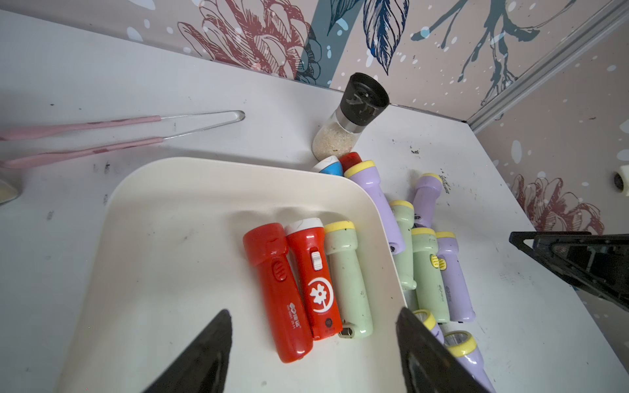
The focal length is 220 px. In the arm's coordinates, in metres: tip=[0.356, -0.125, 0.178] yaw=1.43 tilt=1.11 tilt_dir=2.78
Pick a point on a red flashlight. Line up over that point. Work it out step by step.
Red flashlight: pixel (265, 239)
Spot straight below the gripper: (247, 336)
Offset right in the picture ≈ -0.003 m
Offset up in the picture ≈ 0.076 m
Picture right, in the arm's axes = (cos(yaw), sin(yaw)) = (cos(1.43), sin(1.43)) = (0.140, 0.990)
Picture up, in the arm's axes = (-sin(yaw), cos(yaw)) = (-0.990, 0.140)
Move = offset right * picture right + offset up * picture up = -0.003 * (0.140, 0.990) + 0.076 * (-0.990, 0.140) = (-0.076, 0.008) m
Target = tip + move = (0.356, -0.125) + (-0.076, 0.008) = (0.280, -0.117) m
Distance to move = sqrt((-0.076)^2 + 0.008^2) = 0.076 m
Already lined up (within 0.02 m)? 0.076 >= 0.02, so no
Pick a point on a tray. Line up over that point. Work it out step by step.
Tray: pixel (171, 272)
Spot straight below the gripper: (247, 336)
Offset right in the picture ≈ -0.081 m
Offset up in the picture ≈ 0.049 m
Picture right, in the arm's axes = (cos(yaw), sin(yaw)) = (cos(1.43), sin(1.43)) = (0.140, 0.990)
Picture up, in the arm's axes = (-sin(yaw), cos(yaw)) = (-0.990, 0.140)
Move = offset right * picture right + offset up * picture up = -0.081 * (0.140, 0.990) + 0.049 * (-0.990, 0.140) = (-0.060, -0.073) m
Target = tip + move = (0.356, -0.125) + (-0.060, -0.073) = (0.296, -0.198) m
Distance to move = sqrt((-0.060)^2 + (-0.073)^2) = 0.094 m
Already lined up (within 0.02 m)? 0.094 >= 0.02, so no
